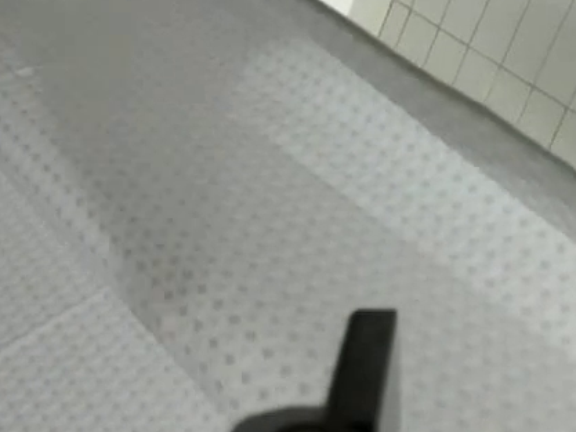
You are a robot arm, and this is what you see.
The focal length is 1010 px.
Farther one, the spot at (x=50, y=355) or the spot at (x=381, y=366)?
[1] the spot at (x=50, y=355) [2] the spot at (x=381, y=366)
[1] the spot at (x=50, y=355)
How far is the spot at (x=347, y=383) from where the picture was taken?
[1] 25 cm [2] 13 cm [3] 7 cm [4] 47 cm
[2] 13 cm
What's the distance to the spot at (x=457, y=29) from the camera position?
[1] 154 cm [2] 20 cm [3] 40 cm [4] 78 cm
[1] 154 cm
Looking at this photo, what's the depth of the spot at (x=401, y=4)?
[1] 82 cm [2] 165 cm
[2] 165 cm
